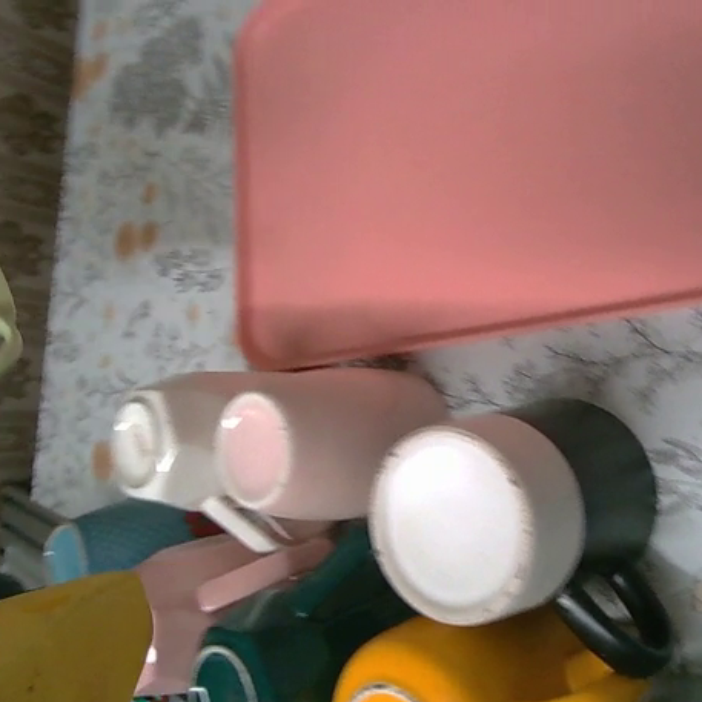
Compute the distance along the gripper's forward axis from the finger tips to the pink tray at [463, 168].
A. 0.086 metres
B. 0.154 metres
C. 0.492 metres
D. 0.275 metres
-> D. 0.275 metres
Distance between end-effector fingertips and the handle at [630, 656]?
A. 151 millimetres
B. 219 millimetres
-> A. 151 millimetres
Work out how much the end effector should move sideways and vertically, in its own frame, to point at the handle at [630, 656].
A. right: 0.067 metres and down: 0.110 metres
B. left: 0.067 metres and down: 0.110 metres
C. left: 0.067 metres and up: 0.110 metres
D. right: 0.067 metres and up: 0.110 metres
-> A. right: 0.067 metres and down: 0.110 metres
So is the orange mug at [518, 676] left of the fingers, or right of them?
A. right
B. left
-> A. right
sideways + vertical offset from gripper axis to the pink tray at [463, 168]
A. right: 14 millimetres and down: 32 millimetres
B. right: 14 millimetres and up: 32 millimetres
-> B. right: 14 millimetres and up: 32 millimetres
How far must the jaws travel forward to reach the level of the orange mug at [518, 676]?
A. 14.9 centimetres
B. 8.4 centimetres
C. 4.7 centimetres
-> B. 8.4 centimetres
